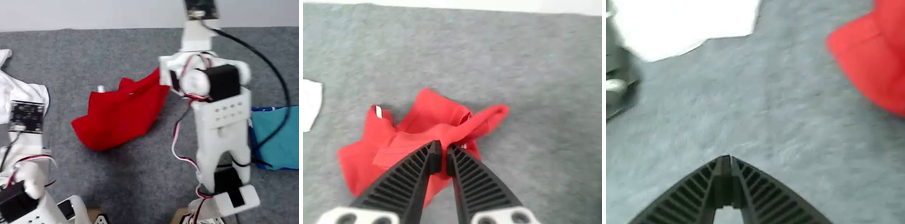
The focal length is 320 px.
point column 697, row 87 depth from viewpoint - 32.6 cm
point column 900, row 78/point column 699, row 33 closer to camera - point column 900, row 78
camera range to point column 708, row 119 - 31.4 cm
